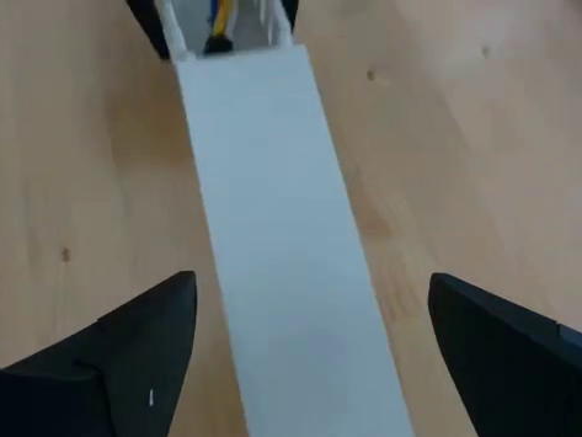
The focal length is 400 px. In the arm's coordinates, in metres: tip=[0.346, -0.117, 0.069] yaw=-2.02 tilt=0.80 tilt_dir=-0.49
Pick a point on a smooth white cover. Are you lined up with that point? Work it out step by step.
Smooth white cover: pixel (287, 222)
Spot straight below the gripper: (301, 310)
Offset right in the picture: about -0.005 m
Offset up in the picture: about 0.029 m
Picture right, in the arm's axes = (cos(yaw), sin(yaw)) = (cos(-2.02), sin(-2.02)) = (-0.434, -0.901)
Picture up, in the arm's axes = (-sin(yaw), cos(yaw)) = (0.901, -0.434)
Move = offset right * picture right + offset up * picture up = -0.005 * (-0.434, -0.901) + 0.029 * (0.901, -0.434) = (0.028, -0.008) m
Target = tip + move = (0.346, -0.117) + (0.028, -0.008) = (0.374, -0.125) m
Length of the move = sqrt(0.028^2 + (-0.008)^2) = 0.029 m
Lined up (within 0.02 m)? 0.029 >= 0.02, so no
